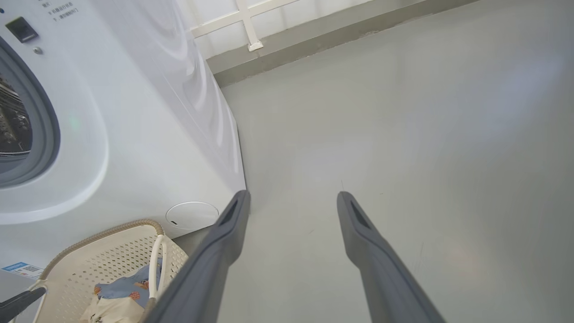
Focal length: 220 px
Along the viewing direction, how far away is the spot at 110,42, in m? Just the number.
0.232

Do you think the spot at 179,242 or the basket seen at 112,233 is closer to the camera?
basket seen at 112,233

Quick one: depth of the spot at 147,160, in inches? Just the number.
13.7

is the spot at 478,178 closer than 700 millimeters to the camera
Yes.

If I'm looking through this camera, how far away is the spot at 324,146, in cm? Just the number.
59.7

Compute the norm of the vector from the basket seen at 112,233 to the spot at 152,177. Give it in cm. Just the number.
17.9

